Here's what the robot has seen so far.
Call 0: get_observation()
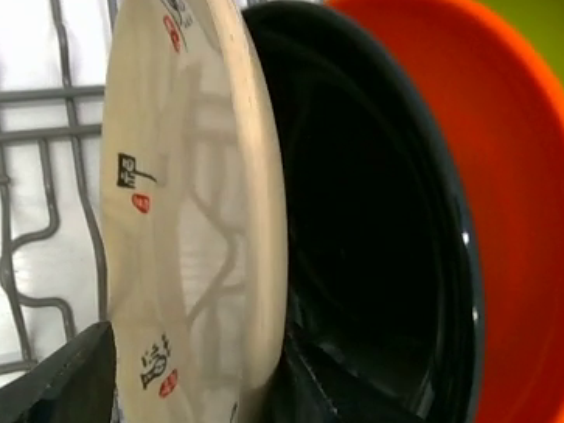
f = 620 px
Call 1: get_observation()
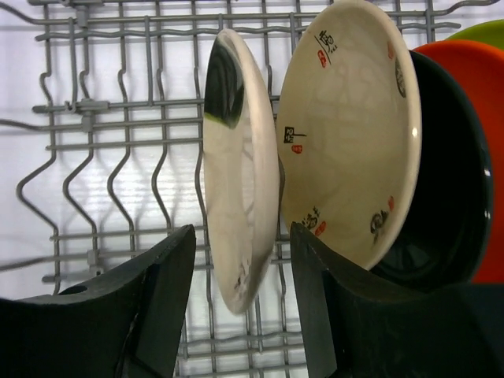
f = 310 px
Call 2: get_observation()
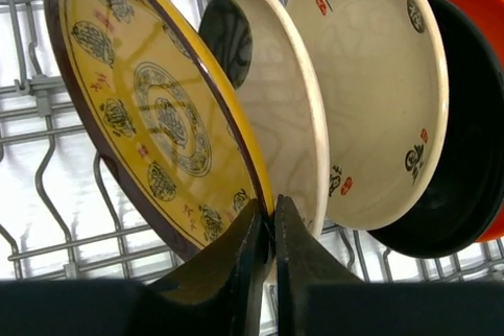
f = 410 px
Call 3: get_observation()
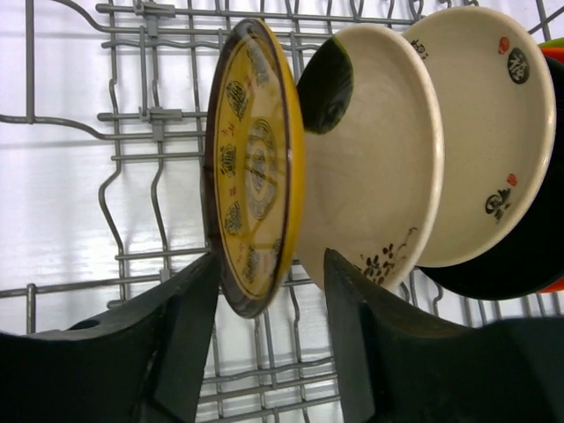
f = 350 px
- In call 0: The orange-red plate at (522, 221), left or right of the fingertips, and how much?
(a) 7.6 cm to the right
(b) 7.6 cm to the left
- (a)
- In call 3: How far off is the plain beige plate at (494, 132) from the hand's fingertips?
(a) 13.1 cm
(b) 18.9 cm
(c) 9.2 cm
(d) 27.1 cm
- (a)
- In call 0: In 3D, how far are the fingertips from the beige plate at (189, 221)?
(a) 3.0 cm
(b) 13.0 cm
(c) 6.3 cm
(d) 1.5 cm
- (a)
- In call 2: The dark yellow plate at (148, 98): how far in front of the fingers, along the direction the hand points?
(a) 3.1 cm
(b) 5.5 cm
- (b)
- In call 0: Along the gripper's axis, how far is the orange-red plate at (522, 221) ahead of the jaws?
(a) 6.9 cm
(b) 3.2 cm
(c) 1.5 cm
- (c)
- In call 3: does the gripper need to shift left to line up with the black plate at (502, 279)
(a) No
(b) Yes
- (a)
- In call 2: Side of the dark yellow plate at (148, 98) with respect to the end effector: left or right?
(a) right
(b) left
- (b)
